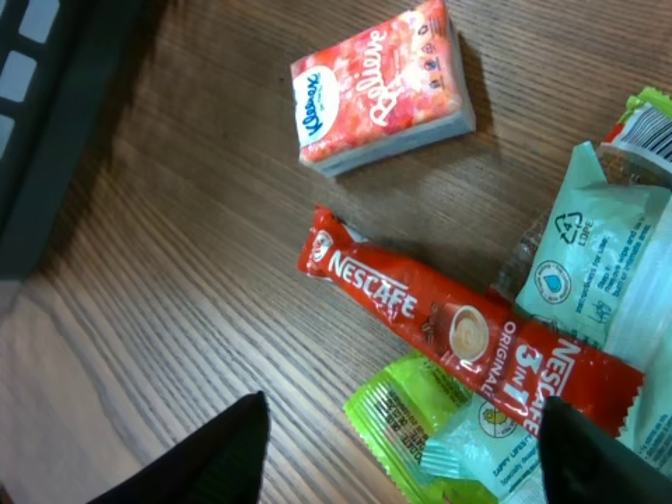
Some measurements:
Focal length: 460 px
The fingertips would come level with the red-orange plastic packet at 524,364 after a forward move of 38 millimetres.
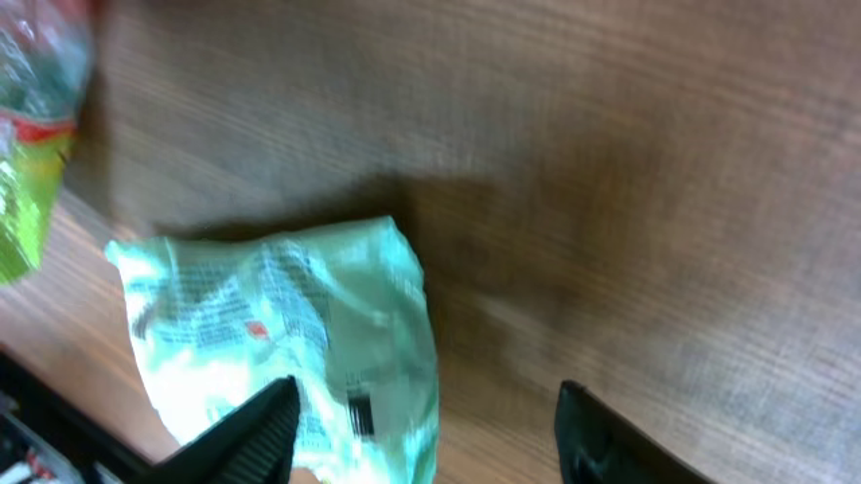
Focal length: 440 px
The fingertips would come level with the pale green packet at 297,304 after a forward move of 11 millimetres.
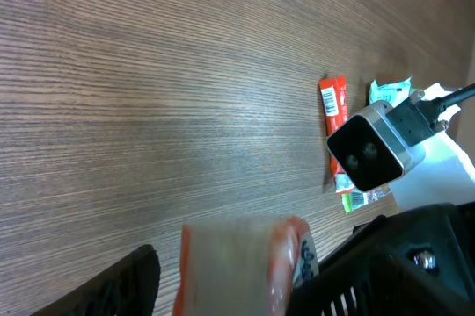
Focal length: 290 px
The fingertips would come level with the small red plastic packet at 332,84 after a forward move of 262 millimetres.
